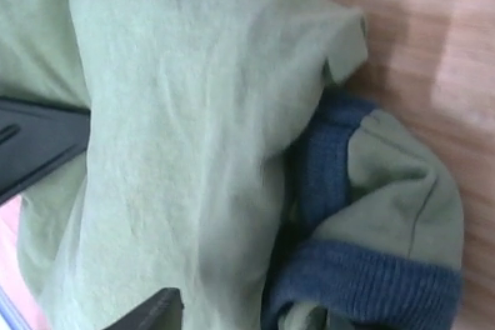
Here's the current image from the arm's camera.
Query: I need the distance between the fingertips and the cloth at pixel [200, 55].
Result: About 7.1cm.
